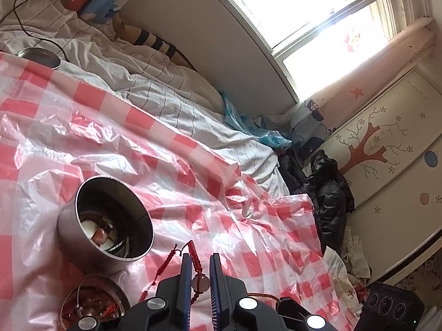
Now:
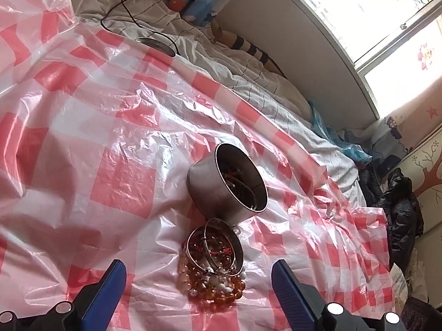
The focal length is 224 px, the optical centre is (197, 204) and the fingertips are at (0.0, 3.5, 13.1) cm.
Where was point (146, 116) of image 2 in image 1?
[5, 161]
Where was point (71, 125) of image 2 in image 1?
out of view
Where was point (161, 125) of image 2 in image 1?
[21, 170]
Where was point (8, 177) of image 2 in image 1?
out of view
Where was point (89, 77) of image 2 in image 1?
out of view
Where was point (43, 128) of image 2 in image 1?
out of view
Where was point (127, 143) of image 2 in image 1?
out of view
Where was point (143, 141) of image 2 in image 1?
out of view
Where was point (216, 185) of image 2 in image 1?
[79, 237]
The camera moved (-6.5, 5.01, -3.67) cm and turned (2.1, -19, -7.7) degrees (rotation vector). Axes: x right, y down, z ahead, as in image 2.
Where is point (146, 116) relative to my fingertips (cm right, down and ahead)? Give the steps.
Same point in image 1: (5, 161)
Lens distortion: too large to triangulate
Estimated depth ≈ 25.7 cm
Right of the camera ≈ -6.3 cm
Down from the camera ≈ -11.0 cm
From the fingertips = (right, down, depth) - fingertips = (-6.3, -11.0, 25.7) - (0.0, 3.5, 13.1) = (-6.3, -14.5, 12.6) cm
Is that point where the fingertips would close? no
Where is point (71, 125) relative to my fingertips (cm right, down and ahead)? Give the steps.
Same point in image 1: out of view, so can't triangulate
Estimated depth ≈ 17.5 cm
Right of the camera ≈ -11.7 cm
Down from the camera ≈ -7.4 cm
From the fingertips = (right, down, depth) - fingertips = (-11.7, -7.4, 17.5) - (0.0, 3.5, 13.1) = (-11.7, -10.9, 4.4) cm
Is that point where the fingertips would close? no
